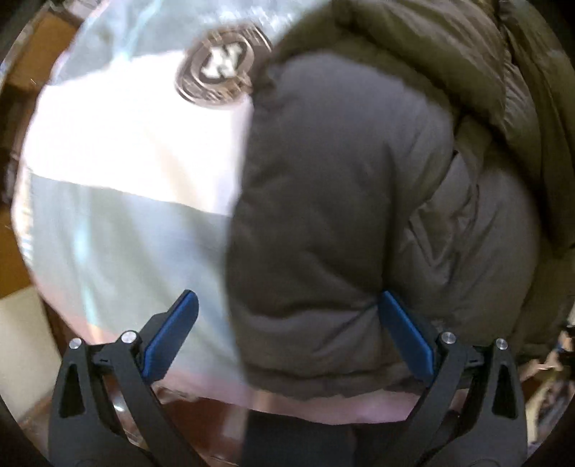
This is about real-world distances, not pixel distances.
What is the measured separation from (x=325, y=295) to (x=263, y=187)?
0.062m

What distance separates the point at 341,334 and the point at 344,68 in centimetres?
14.5

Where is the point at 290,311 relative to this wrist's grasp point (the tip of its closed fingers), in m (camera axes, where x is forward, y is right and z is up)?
(-0.024, 0.002, -0.006)

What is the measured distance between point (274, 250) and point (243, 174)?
0.045 m

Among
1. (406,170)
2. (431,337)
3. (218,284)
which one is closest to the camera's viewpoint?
(431,337)

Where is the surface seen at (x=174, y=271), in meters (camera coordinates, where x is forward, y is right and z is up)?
(0.131, -0.075, -0.027)

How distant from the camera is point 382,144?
9.7 centimetres

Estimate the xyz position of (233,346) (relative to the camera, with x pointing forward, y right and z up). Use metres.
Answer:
(0.139, -0.039, -0.083)

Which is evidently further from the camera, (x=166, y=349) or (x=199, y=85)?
(x=199, y=85)

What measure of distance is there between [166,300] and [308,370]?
10.5 cm

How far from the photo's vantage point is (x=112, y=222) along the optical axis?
0.420 ft

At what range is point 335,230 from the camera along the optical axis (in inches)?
4.00

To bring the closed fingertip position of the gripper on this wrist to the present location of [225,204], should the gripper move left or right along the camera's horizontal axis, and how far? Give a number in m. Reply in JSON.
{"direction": "left", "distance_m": 0.036}

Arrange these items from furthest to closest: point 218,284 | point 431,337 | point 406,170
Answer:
point 218,284 > point 406,170 > point 431,337

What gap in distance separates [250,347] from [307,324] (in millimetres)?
38

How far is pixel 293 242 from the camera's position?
0.104 m

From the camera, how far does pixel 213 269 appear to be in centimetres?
12.9

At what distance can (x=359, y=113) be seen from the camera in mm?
96

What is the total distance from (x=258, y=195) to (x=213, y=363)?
0.436ft

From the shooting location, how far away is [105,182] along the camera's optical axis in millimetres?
124

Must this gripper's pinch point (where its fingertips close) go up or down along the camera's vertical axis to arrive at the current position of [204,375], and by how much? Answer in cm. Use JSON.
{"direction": "down", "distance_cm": 8.7}

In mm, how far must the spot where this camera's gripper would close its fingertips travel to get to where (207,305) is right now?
55

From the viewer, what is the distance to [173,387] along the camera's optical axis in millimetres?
151

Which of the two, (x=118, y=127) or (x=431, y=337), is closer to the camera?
(x=431, y=337)

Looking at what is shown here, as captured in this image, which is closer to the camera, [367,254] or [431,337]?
[431,337]

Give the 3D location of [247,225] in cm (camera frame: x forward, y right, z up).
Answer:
(11.2, -2.0, 0.2)

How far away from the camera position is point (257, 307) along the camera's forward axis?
0.362 feet
